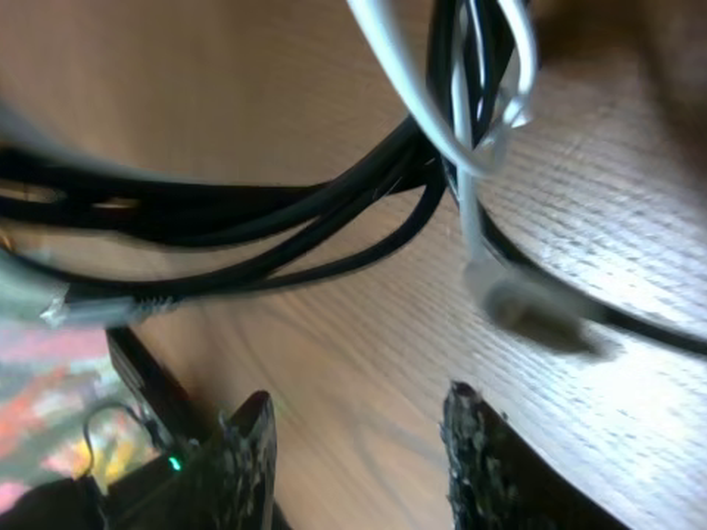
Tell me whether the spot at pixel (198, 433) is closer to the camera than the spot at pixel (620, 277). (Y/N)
N
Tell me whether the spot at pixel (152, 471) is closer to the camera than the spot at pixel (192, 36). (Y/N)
N
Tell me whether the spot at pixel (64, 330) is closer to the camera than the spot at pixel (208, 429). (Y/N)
N
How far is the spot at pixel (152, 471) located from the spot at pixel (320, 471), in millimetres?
205 mm
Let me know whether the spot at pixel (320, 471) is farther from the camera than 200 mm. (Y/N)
Y
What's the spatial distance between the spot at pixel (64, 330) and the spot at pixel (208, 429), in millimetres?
632 mm
